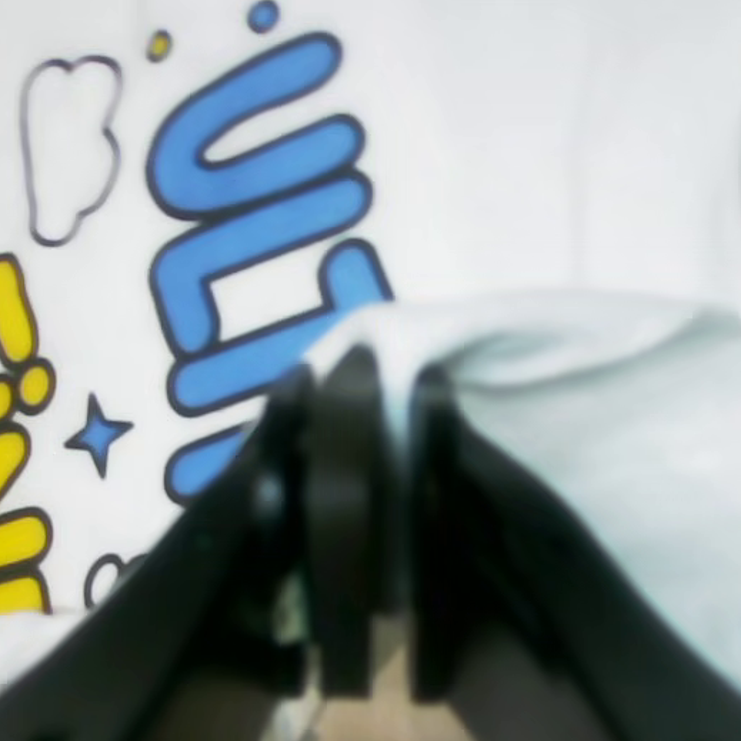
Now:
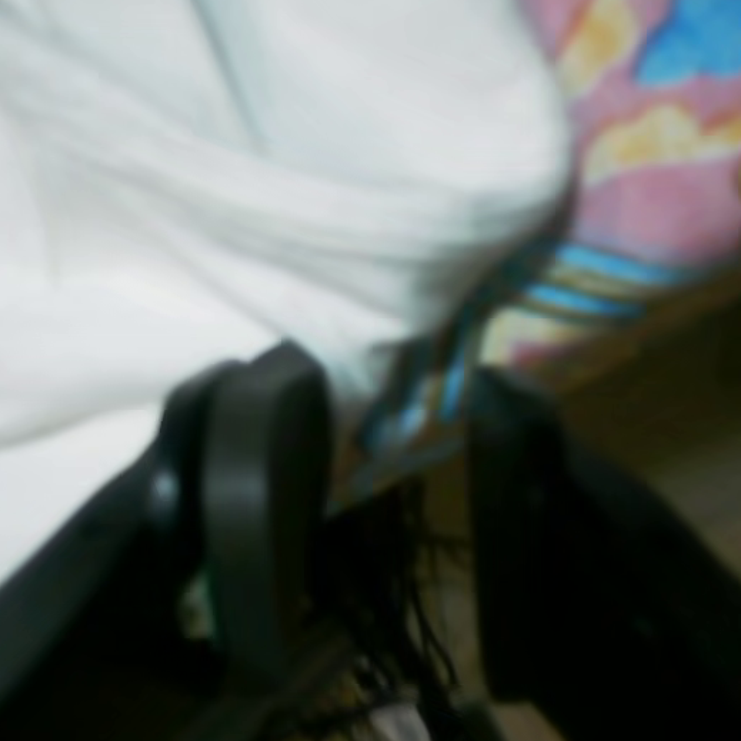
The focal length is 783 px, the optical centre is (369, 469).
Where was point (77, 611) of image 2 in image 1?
on the gripper
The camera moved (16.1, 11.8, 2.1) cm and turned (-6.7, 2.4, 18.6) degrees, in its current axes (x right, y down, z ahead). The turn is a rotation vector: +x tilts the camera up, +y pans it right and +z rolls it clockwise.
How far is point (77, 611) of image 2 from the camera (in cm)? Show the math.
Same point in image 1: it moves with the camera, so can't triangulate
Depth: about 7.1 cm
